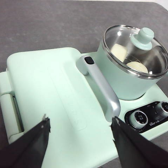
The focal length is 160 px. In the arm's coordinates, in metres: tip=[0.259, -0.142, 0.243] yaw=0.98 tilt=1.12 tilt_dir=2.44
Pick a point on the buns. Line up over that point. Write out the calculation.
Buns: at (119, 51)
Spot straight below the gripper: (61, 164)
Gap right in the image: about 0.107 m
Gap up in the image: about 0.228 m
Image right, in the arm's axes = (cos(yaw), sin(yaw)) = (cos(0.98), sin(0.98)) = (0.557, 0.830)
Image up, in the arm's axes = (-sin(yaw), cos(yaw)) = (-0.830, 0.557)
Move = gap right * image right + gap up * image up = 0.107 * (0.557, 0.830) + 0.228 * (-0.830, 0.557) = (-0.130, 0.216) m
New position = tip + move = (0.259, -0.142) + (-0.130, 0.216) = (0.129, 0.074) m
Distance to move = sqrt((-0.130)^2 + 0.216^2) = 0.252 m
Lined up already (within 0.02 m)? 0.252 >= 0.02, so no
